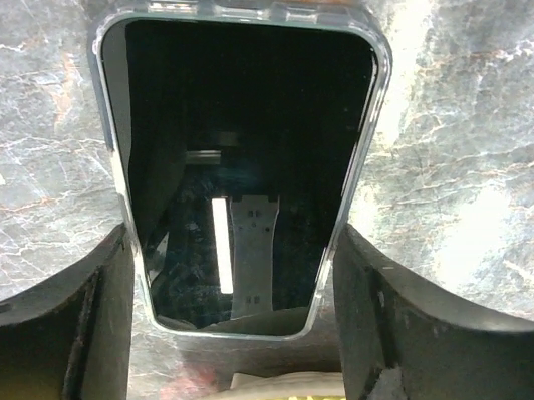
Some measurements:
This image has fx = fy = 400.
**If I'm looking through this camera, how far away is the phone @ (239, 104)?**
Depth: 4.3 inches.

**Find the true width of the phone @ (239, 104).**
Around 3.0 inches, I'd say.

